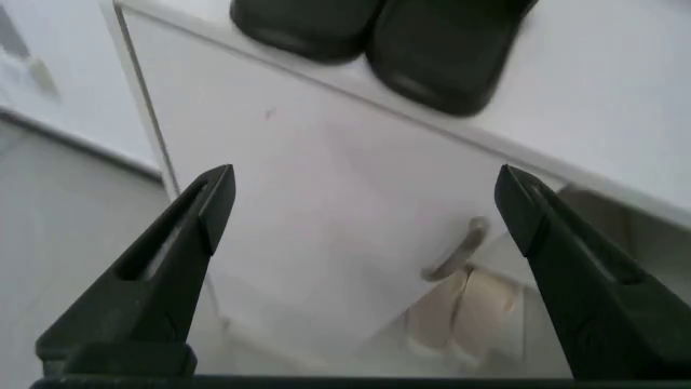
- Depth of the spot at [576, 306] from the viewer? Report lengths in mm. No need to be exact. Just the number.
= 83
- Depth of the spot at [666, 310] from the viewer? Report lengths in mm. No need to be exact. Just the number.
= 69
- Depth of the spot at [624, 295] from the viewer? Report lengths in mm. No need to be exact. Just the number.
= 72
